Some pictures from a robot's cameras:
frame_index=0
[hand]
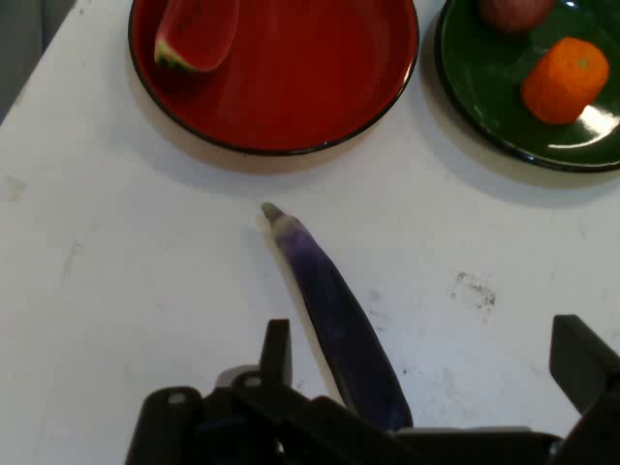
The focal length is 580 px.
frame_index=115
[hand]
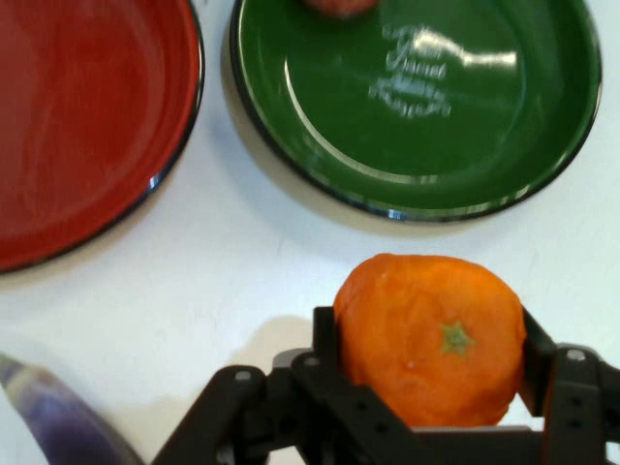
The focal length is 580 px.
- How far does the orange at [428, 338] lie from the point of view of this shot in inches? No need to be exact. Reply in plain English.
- Estimated at 6 inches.
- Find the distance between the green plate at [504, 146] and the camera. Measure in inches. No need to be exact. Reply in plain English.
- Around 15 inches.
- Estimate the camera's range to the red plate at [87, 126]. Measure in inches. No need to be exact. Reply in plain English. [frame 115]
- It's roughly 14 inches from the lens.
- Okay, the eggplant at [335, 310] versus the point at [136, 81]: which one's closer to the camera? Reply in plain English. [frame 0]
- Closer: the eggplant at [335, 310]
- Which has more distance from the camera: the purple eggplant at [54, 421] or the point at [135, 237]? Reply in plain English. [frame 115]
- The point at [135, 237] is deeper.
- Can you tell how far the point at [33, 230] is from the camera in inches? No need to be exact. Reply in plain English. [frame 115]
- Its depth is about 13 inches.
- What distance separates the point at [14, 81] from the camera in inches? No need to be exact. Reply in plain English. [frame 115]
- Its depth is about 14 inches.
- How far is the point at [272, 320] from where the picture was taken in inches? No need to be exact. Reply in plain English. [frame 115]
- Approximately 13 inches.
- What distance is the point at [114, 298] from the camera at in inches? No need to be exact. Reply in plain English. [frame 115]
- The point at [114, 298] sits about 13 inches away.
